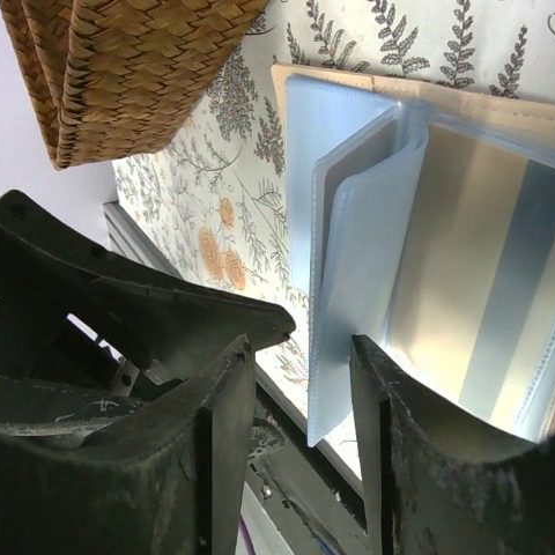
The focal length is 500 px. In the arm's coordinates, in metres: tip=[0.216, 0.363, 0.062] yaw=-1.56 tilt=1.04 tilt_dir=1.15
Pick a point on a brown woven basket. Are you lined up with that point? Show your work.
Brown woven basket: at (121, 58)
Where the gripper would land if lowered vertically: (321, 337)
Offset right in the image ≈ -0.138 m
Offset up in the image ≈ 0.070 m
Image right, in the arm's axes = (cos(yaw), sin(yaw)) = (cos(-1.56), sin(-1.56)) = (0.011, -1.000)
Image up, in the arm's axes = (-sin(yaw), cos(yaw)) = (1.000, 0.011)
Move = offset right × image right + offset up × image up = -0.138 × (0.011, -1.000) + 0.070 × (1.000, 0.011) = (0.068, 0.139) m
New position = tip + move = (0.216, 0.363) + (0.068, 0.139) = (0.284, 0.502) m
Length of the move = √(0.068² + 0.139²) = 0.155 m
Lined up (within 0.02 m)? 0.155 ≥ 0.02, so no
